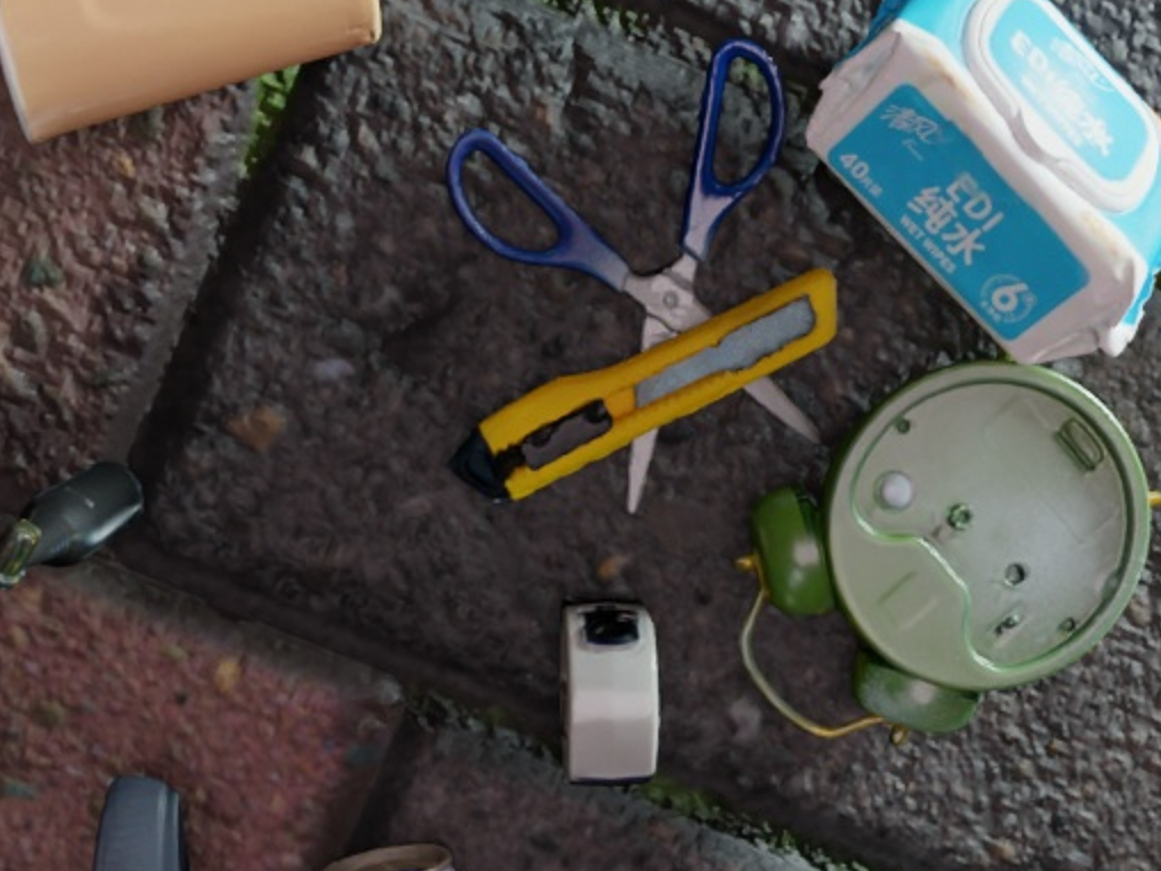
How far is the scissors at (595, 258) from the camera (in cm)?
75.1
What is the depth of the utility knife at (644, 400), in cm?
74.7
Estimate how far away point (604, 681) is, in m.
0.734
